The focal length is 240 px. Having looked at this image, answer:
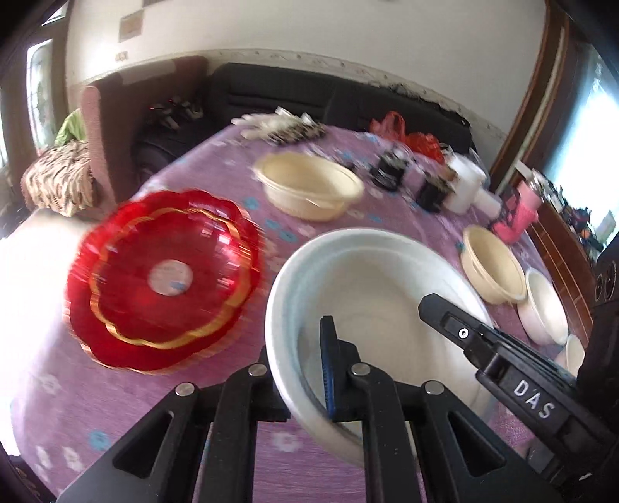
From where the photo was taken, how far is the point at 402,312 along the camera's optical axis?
15.0cm

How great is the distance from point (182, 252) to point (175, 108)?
1280 millimetres

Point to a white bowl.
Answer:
[542, 306]

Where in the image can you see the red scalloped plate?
(163, 279)

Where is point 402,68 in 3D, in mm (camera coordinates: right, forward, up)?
(628, 1115, 1297)

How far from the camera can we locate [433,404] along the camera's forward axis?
5.7 cm

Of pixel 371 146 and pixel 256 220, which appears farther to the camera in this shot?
pixel 371 146

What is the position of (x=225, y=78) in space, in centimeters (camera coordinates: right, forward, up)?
(-53.7, 112.3, 117.2)

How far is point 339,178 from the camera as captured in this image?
348 millimetres

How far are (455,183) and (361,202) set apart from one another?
0.221 m

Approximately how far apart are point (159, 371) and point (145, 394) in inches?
2.15

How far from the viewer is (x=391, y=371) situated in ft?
0.426

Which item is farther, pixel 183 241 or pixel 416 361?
pixel 183 241

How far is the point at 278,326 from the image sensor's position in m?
0.090

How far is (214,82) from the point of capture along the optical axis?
112.8cm

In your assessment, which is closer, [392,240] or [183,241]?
[392,240]

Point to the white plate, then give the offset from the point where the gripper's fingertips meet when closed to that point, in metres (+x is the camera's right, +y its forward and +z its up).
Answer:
(371, 294), offset (0.041, 0.020, 0.013)

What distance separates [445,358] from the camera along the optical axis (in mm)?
129

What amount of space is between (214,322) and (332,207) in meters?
0.187

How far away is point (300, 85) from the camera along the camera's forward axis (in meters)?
1.156
